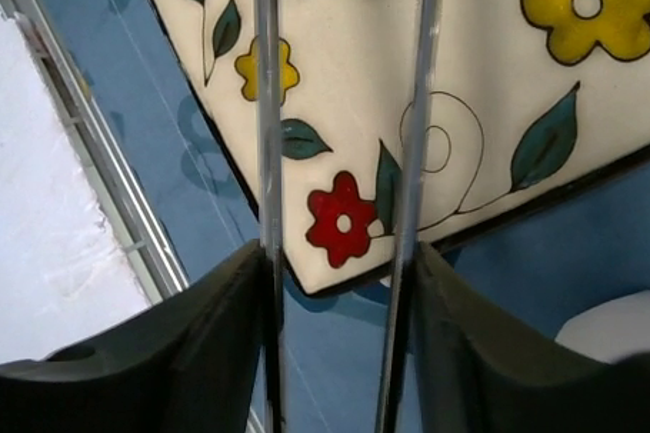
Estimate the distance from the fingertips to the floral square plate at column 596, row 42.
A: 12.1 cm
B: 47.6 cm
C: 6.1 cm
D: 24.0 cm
A
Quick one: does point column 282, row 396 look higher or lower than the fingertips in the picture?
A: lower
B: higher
A
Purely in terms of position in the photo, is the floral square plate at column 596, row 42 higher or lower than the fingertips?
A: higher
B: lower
A
